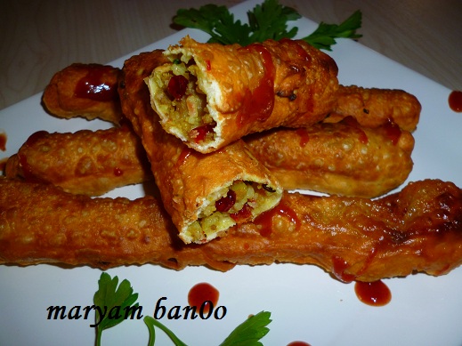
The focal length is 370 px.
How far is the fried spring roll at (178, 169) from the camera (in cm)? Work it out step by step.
Edge pixels: (148, 52), (233, 226)
True size: about 11.2 cm
Apparent size = sqrt((233 - 148)^2 + (226 - 52)^2) = 194 px
Distance = focal length * true size / apparent size = 370 * 11.2 / 194 = 21.4 cm
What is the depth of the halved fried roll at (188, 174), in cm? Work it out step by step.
Edge pixels: (147, 52), (234, 226)
True size: about 11.2 cm
Apparent size = sqrt((234 - 147)^2 + (226 - 52)^2) = 195 px
Distance = focal length * true size / apparent size = 370 * 11.2 / 195 = 21.3 cm
